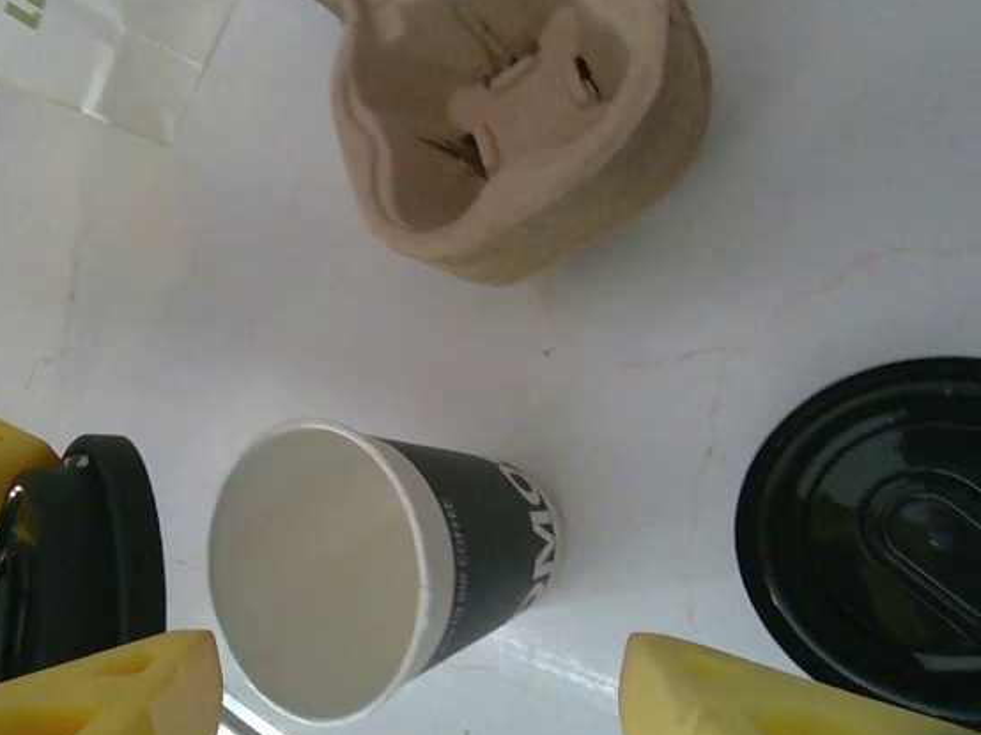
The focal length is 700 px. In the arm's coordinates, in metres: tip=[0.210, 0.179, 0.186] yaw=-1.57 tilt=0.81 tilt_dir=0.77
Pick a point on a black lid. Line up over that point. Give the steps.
Black lid: at (861, 496)
Spot straight below the gripper: (725, 555)
Error right in the image: about 0.042 m
Error up in the image: about 0.021 m
Image right, in the arm's axes = (cos(yaw), sin(yaw)) = (cos(-1.57), sin(-1.57)) = (0.001, -1.000)
Image up, in the arm's axes = (-sin(yaw), cos(yaw)) = (1.000, 0.001)
Move = error right * image right + error up * image up = 0.042 * (0.001, -1.000) + 0.021 * (1.000, 0.001) = (0.021, -0.042) m
Target = tip + move = (0.210, 0.179) + (0.021, -0.042) = (0.231, 0.137) m
Distance to move = sqrt(0.021^2 + (-0.042)^2) = 0.047 m
Lined up to begin with (within 0.02 m)? 0.047 >= 0.02, so no
